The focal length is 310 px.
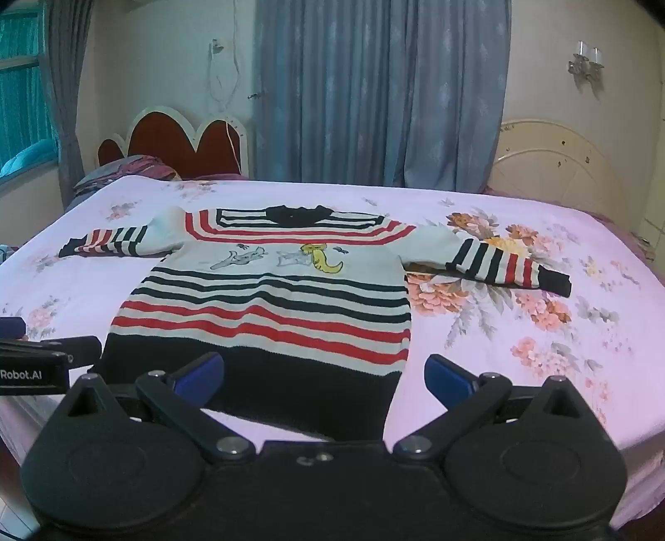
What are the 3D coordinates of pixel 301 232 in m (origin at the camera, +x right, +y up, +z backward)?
(-0.050, 0.100, -0.610)

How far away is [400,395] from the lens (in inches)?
11.39

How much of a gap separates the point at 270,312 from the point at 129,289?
0.26 metres

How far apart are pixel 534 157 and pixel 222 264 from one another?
2005 millimetres

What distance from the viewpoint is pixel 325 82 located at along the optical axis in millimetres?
1522

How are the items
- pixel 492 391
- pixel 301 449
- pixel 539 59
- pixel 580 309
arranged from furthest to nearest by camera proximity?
pixel 539 59 → pixel 580 309 → pixel 492 391 → pixel 301 449

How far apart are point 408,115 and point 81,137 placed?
7.791 ft

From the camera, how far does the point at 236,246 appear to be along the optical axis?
0.56 m

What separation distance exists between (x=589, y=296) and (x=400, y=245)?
39.6 centimetres

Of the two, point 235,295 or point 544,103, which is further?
point 544,103

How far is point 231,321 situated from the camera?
0.37 meters

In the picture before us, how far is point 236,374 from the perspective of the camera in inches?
12.08

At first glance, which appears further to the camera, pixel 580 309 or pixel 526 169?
pixel 526 169

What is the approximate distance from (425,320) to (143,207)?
30.67 inches

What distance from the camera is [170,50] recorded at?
1.49m

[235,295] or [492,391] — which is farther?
[235,295]

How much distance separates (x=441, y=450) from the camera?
5.3 centimetres

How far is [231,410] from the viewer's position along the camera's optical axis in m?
0.28

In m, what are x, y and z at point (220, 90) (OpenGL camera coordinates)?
(-0.693, 1.249, -1.651)

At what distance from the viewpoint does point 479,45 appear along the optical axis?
120.4 centimetres

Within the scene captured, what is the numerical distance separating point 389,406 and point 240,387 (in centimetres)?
14.9

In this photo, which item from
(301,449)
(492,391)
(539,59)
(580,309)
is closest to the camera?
(301,449)

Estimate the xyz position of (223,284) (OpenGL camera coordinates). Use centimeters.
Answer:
(-15.8, -0.2, -45.2)
